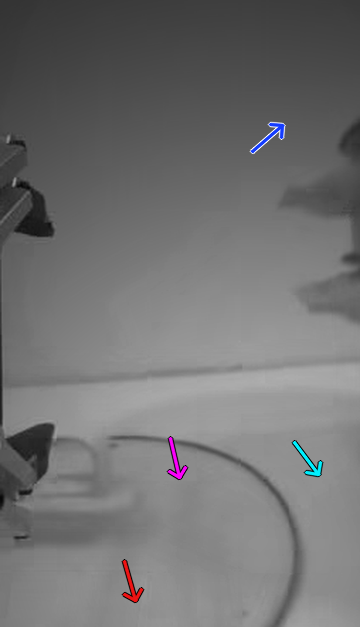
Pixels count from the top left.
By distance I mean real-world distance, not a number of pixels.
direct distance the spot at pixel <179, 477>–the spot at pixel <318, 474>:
0.10 m
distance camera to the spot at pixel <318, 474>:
0.33 m
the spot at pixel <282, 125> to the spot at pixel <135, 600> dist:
0.53 m
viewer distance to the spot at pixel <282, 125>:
0.58 m
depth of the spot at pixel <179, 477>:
0.34 m
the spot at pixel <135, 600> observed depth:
0.23 m
